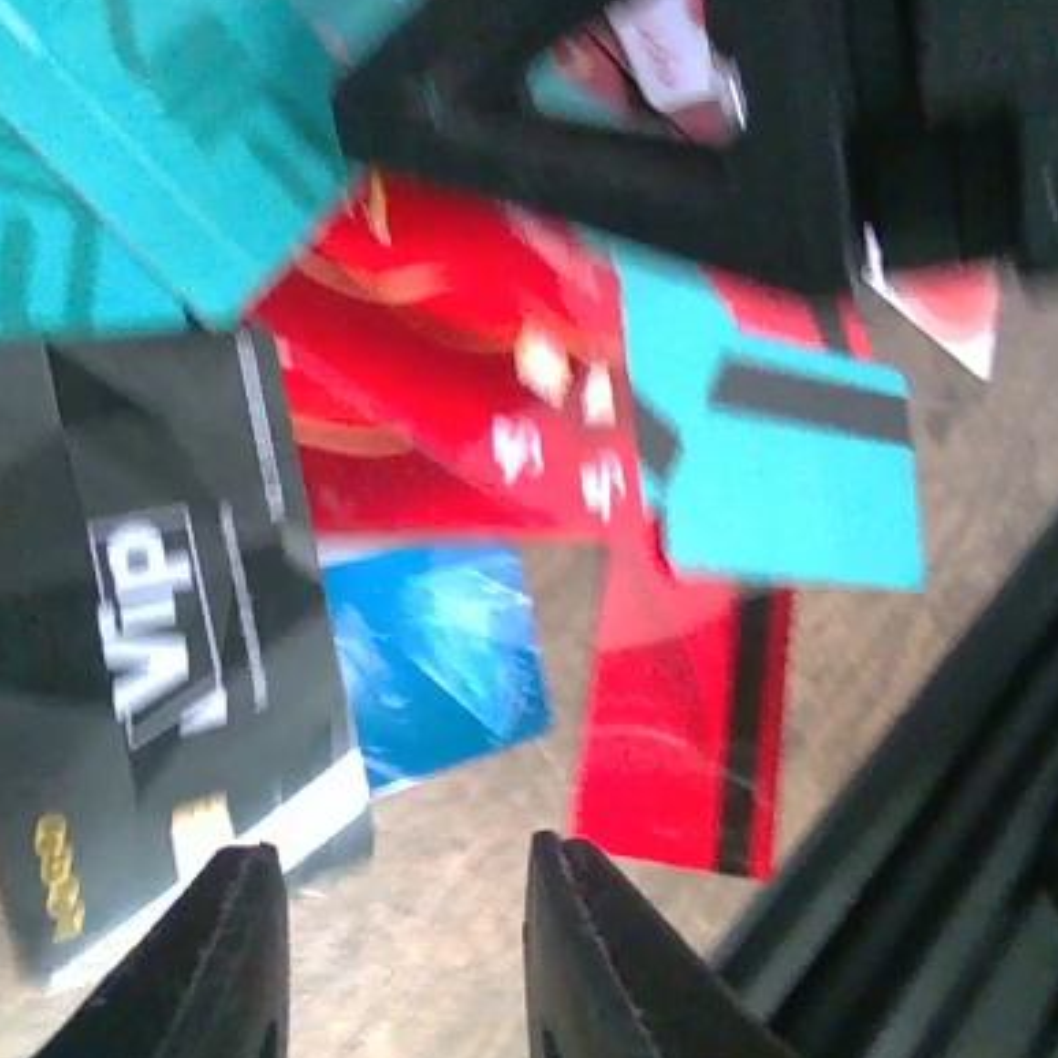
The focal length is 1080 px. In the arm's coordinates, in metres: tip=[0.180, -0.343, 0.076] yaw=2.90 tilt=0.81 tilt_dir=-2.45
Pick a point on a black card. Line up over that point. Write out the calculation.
Black card: pixel (132, 643)
Spot straight below the gripper: (155, 839)
Gap right in the picture ≈ -0.005 m
Gap up in the picture ≈ 0.028 m
Picture right, in the arm's axes = (cos(yaw), sin(yaw)) = (cos(2.90), sin(2.90)) = (-0.971, 0.239)
Picture up, in the arm's axes = (-sin(yaw), cos(yaw)) = (-0.239, -0.971)
Move = gap right × picture right + gap up × picture up = -0.005 × (-0.971, 0.239) + 0.028 × (-0.239, -0.971) = (-0.002, -0.028) m
Target = tip + move = (0.180, -0.343) + (-0.002, -0.028) = (0.178, -0.371) m
Length of the move = √((-0.002)² + (-0.028)²) = 0.028 m
Lined up before moving (within 0.02 m)? 0.028 ≥ 0.02, so no
